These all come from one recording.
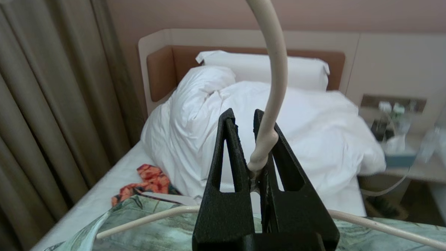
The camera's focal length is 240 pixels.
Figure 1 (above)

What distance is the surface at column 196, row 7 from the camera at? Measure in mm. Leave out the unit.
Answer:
1597
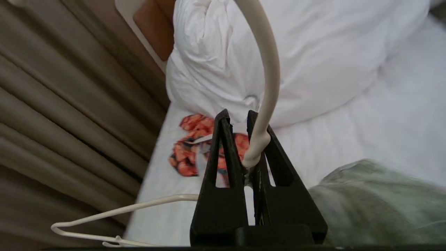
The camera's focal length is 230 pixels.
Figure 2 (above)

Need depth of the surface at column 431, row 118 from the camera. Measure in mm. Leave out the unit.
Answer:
552
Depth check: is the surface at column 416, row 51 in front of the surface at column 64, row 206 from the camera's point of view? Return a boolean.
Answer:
true
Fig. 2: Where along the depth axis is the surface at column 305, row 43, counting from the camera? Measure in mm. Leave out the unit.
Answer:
639
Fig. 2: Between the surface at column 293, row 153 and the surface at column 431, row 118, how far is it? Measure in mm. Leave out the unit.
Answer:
351
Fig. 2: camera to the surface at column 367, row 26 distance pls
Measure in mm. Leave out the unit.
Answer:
624
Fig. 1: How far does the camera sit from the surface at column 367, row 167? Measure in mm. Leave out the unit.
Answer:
1039
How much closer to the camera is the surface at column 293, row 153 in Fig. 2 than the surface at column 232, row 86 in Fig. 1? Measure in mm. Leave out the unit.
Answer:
410
